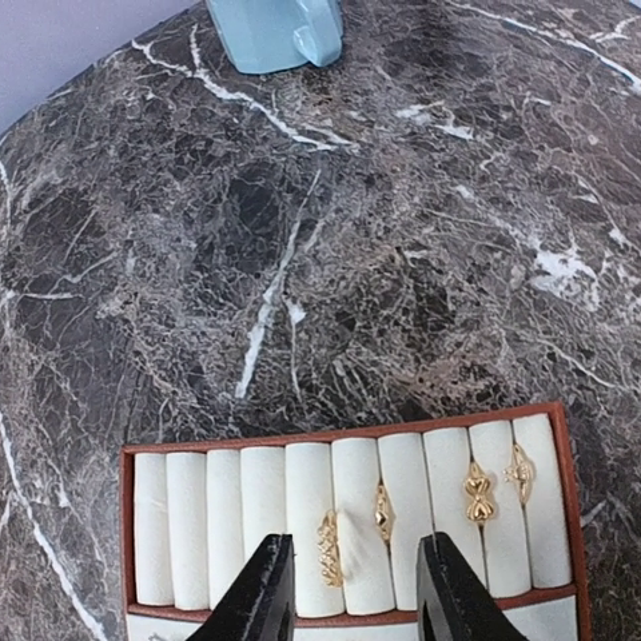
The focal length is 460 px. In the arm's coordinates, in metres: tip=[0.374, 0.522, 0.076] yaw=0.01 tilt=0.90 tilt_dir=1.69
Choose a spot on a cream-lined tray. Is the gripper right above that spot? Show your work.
Cream-lined tray: at (199, 501)
Spot straight below the gripper: (373, 546)
Gap right in the image ≈ -0.059 m
Gap up in the image ≈ 0.013 m
Image right, in the arm's axes = (cos(yaw), sin(yaw)) = (cos(0.01), sin(0.01)) = (1.000, 0.010)
Image up, in the arm's axes = (-sin(yaw), cos(yaw)) = (-0.010, 1.000)
Move = gap right × image right + gap up × image up = -0.059 × (1.000, 0.010) + 0.013 × (-0.010, 1.000) = (-0.059, 0.012) m
New position = tip + move = (0.374, 0.522) + (-0.059, 0.012) = (0.315, 0.534) m
Distance to move = √((-0.059)² + 0.012²) = 0.060 m
Lined up (within 0.02 m)? 0.060 ≥ 0.02, so no
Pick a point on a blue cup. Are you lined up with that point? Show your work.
Blue cup: at (267, 36)
Spot straight below the gripper: (373, 546)
Gap right in the image ≈ -0.056 m
Gap up in the image ≈ 0.265 m
Image right, in the arm's axes = (cos(yaw), sin(yaw)) = (cos(0.01), sin(0.01)) = (1.000, 0.010)
Image up, in the arm's axes = (-sin(yaw), cos(yaw)) = (-0.010, 1.000)
Move = gap right × image right + gap up × image up = -0.056 × (1.000, 0.010) + 0.265 × (-0.010, 1.000) = (-0.059, 0.264) m
New position = tip + move = (0.374, 0.522) + (-0.059, 0.264) = (0.315, 0.786) m
Distance to move = √((-0.059)² + 0.264²) = 0.271 m
Lined up (within 0.02 m)? 0.271 ≥ 0.02, so no
